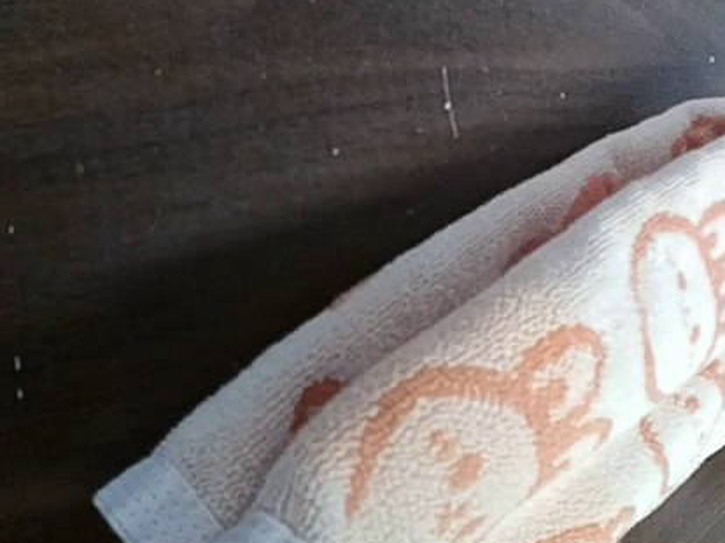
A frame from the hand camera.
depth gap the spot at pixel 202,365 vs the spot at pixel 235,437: 2.3 centimeters
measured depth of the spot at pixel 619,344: 11.8 centimeters
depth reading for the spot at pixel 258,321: 12.0 centimeters
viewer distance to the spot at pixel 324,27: 12.5 centimeters
